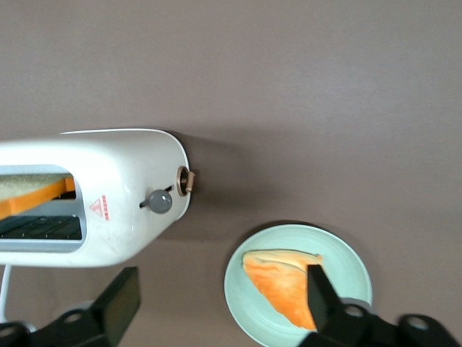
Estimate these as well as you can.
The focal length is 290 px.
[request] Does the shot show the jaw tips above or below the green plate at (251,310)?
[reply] In the shot, the jaw tips are above the green plate at (251,310).
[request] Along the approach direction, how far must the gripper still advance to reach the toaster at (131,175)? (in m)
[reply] 0.13 metres or so.
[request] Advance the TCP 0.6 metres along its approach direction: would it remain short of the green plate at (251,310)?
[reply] no
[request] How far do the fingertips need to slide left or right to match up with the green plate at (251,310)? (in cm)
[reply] It's 2 centimetres to the right.
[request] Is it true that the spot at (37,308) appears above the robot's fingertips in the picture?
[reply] No.
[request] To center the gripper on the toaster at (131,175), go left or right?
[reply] Confirmed: left.
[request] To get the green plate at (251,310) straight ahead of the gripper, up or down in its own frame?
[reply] The gripper should go down.
